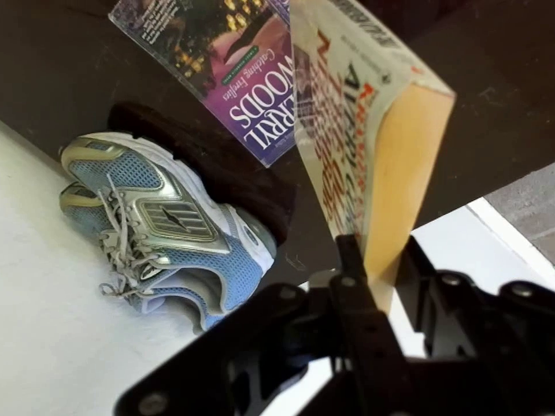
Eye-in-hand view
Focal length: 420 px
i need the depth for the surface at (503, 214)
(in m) 1.297 m
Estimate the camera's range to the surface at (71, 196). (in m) 0.533 m
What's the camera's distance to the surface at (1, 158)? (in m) 0.607 m
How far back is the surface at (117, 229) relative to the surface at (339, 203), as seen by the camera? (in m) 0.302 m
